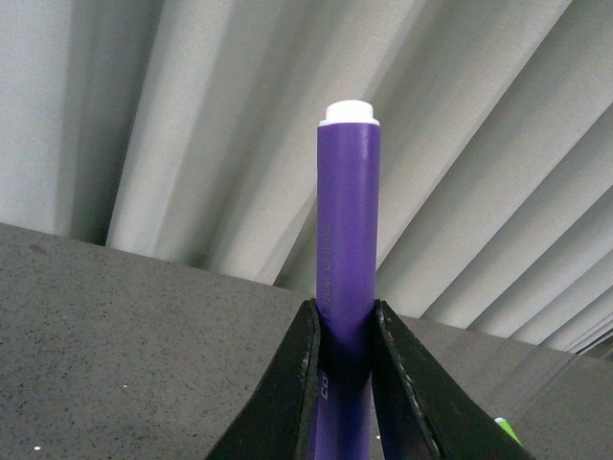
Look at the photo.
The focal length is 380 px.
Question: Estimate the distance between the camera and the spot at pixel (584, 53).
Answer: 38.7 cm from the camera.

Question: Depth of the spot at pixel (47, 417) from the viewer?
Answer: About 25.8 cm.

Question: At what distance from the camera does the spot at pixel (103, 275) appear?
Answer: Roughly 37.9 cm from the viewpoint.

